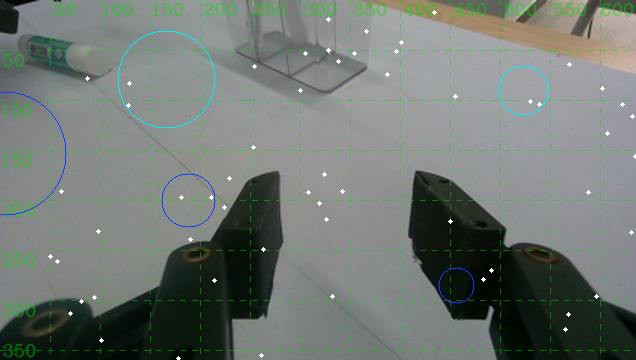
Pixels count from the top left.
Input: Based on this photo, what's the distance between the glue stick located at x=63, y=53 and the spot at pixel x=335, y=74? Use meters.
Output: 0.251 metres
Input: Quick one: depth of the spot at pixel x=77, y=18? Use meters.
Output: It's roughly 0.404 metres from the lens.
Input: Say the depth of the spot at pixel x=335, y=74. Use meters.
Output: I'd say 0.259 metres.
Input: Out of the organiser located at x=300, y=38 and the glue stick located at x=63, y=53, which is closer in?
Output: That would be the organiser.
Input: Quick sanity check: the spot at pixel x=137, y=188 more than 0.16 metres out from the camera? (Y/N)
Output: Y.
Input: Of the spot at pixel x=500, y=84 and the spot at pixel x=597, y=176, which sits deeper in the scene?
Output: The spot at pixel x=500, y=84, by depth.
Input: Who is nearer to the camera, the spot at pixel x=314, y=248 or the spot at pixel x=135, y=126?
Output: That's the spot at pixel x=314, y=248.
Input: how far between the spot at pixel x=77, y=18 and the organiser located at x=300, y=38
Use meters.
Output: The distance is about 0.342 metres.
